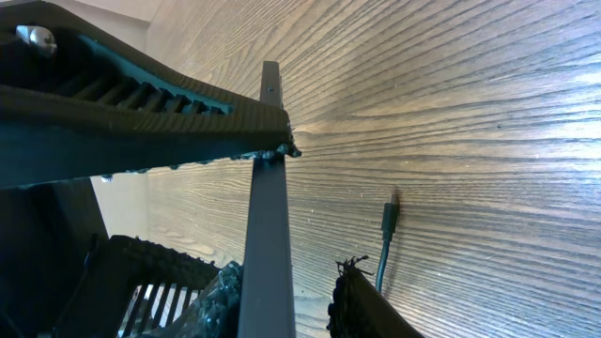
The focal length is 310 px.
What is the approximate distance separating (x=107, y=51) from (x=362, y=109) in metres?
0.199

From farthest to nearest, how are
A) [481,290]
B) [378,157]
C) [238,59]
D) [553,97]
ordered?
[238,59] → [378,157] → [481,290] → [553,97]

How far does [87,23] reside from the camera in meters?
0.082

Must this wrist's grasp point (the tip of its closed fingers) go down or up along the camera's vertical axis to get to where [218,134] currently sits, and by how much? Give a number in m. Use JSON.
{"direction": "up", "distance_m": 0.042}

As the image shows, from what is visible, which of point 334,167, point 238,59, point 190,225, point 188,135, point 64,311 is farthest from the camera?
point 190,225

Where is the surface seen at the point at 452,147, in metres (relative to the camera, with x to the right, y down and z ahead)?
(0.098, -0.013, 0.193)

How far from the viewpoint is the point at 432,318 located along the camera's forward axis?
0.204 m

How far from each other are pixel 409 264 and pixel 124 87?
0.207 meters

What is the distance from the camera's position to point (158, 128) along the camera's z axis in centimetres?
6.0

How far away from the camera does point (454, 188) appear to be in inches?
7.58

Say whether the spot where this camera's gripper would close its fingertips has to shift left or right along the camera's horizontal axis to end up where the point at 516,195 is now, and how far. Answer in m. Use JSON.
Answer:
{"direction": "right", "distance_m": 0.120}

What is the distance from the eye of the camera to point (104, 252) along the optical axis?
13.5cm

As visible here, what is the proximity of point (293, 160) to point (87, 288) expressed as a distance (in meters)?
0.222

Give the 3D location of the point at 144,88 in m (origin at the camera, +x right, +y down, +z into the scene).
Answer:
(-0.040, -0.020, 0.078)

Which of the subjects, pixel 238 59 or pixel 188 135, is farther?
pixel 238 59

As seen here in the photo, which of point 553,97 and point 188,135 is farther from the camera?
point 553,97

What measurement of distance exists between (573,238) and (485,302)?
0.059 meters

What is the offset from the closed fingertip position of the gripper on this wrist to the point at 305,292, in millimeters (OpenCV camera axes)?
(8, 92, 214)

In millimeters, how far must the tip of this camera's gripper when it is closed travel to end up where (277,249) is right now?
28

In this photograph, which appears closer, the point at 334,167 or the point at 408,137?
the point at 408,137

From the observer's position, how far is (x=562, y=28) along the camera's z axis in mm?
150

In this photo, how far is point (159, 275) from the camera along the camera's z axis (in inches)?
5.30

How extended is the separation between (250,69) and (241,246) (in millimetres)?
234

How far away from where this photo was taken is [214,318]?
6.0 cm

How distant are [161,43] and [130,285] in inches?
28.65

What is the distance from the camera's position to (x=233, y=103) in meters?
0.076

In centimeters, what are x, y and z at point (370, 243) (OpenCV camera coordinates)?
(5.8, 6.1, 24.4)
